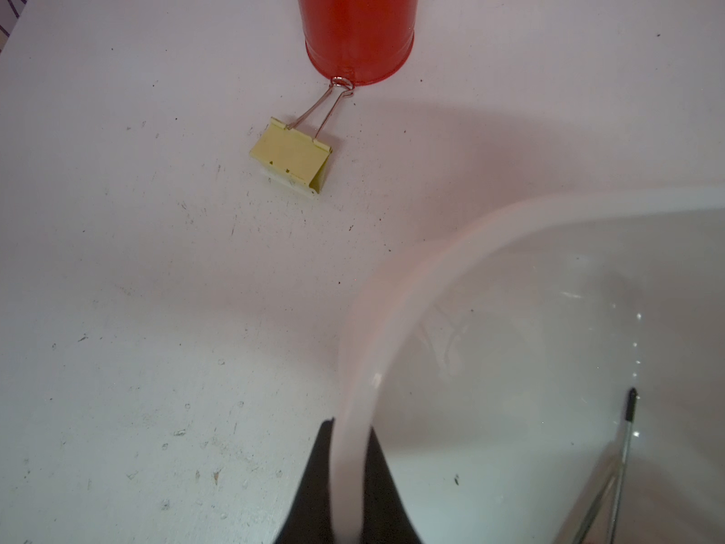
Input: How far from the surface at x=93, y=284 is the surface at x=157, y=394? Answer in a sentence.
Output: From the surface at x=157, y=394 to the surface at x=93, y=284 it is 9.4 centimetres.
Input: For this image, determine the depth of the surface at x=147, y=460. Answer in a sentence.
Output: The distance from the camera to the surface at x=147, y=460 is 18.6 centimetres.
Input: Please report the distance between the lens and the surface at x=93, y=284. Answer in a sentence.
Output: The camera is separated from the surface at x=93, y=284 by 21.2 centimetres.
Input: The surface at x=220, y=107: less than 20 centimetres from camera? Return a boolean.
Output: False
